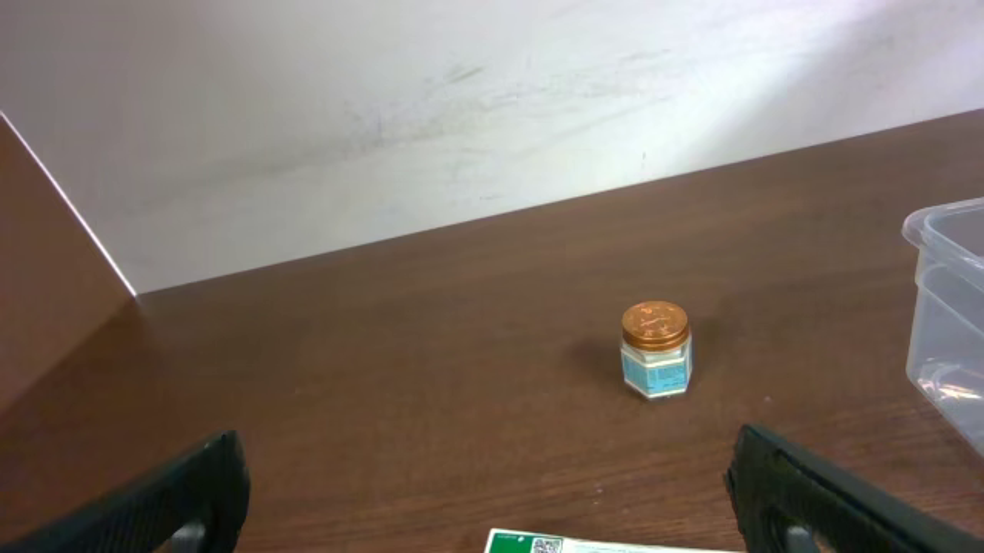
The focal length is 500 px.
Q: Along the approach axis only, how far from the fingertips to the small jar in centimetres? A rough figure will do. Answer in a sentence.
A: To be level with the small jar, the gripper must still advance 18 cm.
Q: Is the gripper to the left of the small jar in the image? Answer yes or no.
A: Yes.
